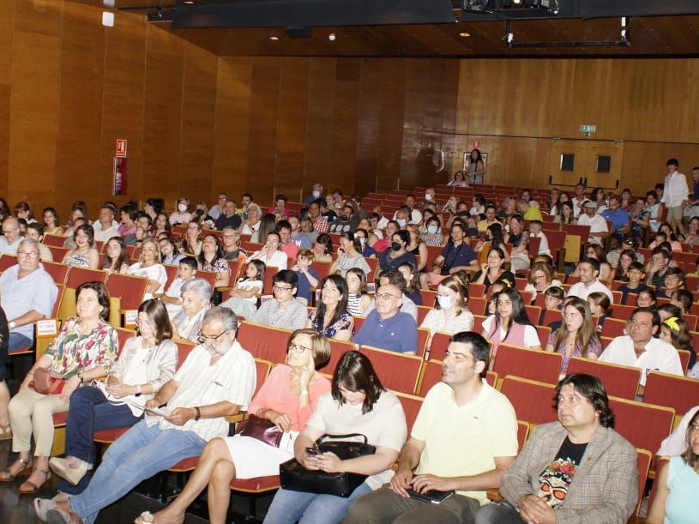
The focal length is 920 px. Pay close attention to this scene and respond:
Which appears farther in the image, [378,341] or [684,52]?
[684,52]

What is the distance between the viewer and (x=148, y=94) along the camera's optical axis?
52.1 ft

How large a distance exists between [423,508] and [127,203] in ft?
35.5

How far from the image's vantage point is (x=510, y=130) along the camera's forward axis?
71.7 feet

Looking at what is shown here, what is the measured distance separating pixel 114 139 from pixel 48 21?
2.19 m

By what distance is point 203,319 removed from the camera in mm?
5027

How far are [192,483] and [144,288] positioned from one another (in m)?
3.71

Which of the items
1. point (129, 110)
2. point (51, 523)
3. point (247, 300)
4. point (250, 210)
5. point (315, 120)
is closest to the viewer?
point (51, 523)

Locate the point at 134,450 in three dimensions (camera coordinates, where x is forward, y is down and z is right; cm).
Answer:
(467, 97, -110)

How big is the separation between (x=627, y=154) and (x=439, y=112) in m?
4.56

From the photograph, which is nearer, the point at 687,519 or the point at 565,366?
the point at 687,519

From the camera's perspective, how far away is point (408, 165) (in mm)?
22143

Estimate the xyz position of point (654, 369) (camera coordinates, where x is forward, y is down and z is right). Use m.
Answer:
(5.87, 0.67, 1.90)

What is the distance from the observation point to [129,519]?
4856 mm

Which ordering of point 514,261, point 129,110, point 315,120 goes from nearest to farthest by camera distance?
1. point 514,261
2. point 129,110
3. point 315,120

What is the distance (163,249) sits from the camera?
9.14m

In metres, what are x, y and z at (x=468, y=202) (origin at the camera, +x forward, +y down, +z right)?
(17.24, -1.10, 2.19)

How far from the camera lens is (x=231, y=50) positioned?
16.8 meters

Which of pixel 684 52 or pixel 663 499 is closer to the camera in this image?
pixel 663 499

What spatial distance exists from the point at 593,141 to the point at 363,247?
41.7 feet

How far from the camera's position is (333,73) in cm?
1984

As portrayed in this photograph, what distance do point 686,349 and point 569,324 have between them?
95 centimetres

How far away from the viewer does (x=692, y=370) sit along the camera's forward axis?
5.87m
